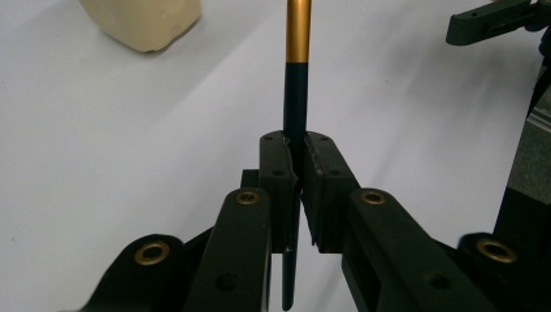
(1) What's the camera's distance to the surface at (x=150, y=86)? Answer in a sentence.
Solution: Seen from the camera, the surface at (x=150, y=86) lies at a depth of 9.5 inches.
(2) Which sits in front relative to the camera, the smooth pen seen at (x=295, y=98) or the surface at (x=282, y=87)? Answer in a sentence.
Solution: Of the smooth pen seen at (x=295, y=98) and the surface at (x=282, y=87), the lower depth value goes to the smooth pen seen at (x=295, y=98).
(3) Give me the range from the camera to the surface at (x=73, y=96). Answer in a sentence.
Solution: Measured from the camera, the surface at (x=73, y=96) is 9.1 inches away.
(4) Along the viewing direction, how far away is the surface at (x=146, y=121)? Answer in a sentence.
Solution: From where the picture was taken, the surface at (x=146, y=121) is about 8.9 inches away.
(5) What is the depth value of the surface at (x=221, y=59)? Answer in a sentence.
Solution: The surface at (x=221, y=59) is at a depth of 10.3 inches.
